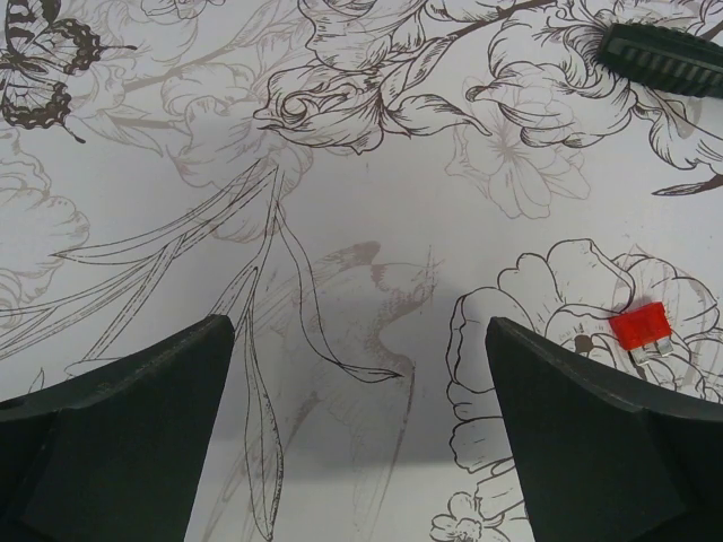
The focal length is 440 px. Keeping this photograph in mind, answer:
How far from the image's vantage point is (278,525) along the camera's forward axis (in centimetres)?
15.2

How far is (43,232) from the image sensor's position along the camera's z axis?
0.17 meters

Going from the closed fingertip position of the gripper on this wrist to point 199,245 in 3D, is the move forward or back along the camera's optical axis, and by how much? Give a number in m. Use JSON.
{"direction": "forward", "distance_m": 0.020}

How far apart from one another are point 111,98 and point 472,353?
0.582 ft

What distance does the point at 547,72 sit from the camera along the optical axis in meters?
0.18

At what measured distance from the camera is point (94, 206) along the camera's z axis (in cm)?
17.3

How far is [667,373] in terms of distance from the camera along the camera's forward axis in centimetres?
15.7

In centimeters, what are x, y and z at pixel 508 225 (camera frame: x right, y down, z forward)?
(5.6, -1.8, 16.8)

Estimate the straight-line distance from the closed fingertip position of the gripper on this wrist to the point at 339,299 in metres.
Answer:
0.02

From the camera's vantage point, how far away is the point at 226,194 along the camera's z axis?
0.567 ft

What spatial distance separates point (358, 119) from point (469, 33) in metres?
0.06

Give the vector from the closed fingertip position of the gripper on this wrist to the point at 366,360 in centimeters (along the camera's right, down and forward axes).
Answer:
(0.8, 1.4, 1.1)

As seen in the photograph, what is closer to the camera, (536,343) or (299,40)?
(536,343)

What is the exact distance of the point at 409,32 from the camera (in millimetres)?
184

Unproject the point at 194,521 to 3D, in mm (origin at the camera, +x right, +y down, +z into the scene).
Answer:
(-58, 87, 153)

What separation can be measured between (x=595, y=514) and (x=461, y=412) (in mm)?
76

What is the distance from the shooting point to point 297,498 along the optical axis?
0.15m

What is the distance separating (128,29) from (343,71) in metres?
0.10

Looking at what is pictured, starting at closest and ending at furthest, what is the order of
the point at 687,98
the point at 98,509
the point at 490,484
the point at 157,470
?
the point at 98,509 → the point at 157,470 → the point at 490,484 → the point at 687,98

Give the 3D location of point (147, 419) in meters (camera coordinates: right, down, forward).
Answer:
(-0.045, 0.031, 0.092)

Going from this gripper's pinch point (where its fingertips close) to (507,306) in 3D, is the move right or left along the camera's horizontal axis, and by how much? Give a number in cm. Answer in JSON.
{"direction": "right", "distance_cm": 6.0}

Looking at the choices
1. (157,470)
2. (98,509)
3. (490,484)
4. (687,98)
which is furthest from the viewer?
(687,98)

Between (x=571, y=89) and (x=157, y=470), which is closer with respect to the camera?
(x=157, y=470)

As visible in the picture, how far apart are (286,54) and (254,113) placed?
29 mm

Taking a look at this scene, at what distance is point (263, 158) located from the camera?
0.17 metres

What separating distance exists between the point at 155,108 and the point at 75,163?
0.04 metres
